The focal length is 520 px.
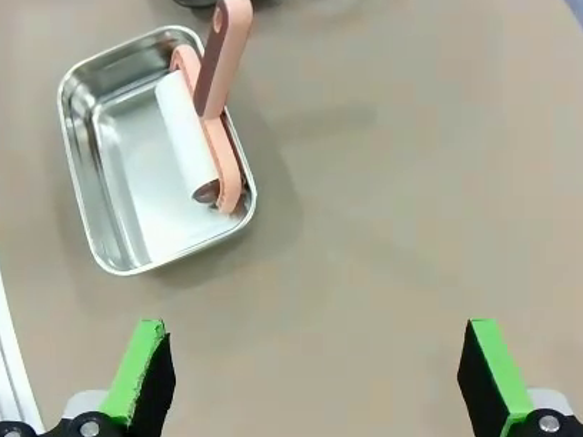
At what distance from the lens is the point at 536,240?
38.3 cm

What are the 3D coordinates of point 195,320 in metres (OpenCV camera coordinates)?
(-0.075, 0.079, 0.392)

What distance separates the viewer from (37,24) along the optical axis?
0.48 m

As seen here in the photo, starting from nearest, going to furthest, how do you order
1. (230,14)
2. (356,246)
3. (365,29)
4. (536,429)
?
(536,429)
(230,14)
(356,246)
(365,29)

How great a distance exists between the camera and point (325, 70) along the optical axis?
435 millimetres

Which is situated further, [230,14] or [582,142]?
[582,142]

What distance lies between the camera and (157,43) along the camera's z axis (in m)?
0.40

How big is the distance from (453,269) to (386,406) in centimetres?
11.6

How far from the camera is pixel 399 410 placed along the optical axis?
0.36 meters

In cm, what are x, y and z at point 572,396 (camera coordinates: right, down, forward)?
(21.8, 14.2, 35.1)

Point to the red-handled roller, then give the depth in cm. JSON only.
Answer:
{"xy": [183, 139], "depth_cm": 38.0}

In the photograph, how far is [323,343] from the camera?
38.0 cm

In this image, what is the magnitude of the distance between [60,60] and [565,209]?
483mm

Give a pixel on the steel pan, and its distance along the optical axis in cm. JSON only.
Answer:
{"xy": [116, 209], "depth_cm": 41.3}

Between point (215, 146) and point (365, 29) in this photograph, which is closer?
point (215, 146)

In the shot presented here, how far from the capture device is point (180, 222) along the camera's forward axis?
0.41 metres

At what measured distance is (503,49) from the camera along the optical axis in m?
0.43

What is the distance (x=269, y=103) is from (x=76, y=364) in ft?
0.89

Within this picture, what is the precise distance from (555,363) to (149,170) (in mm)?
364
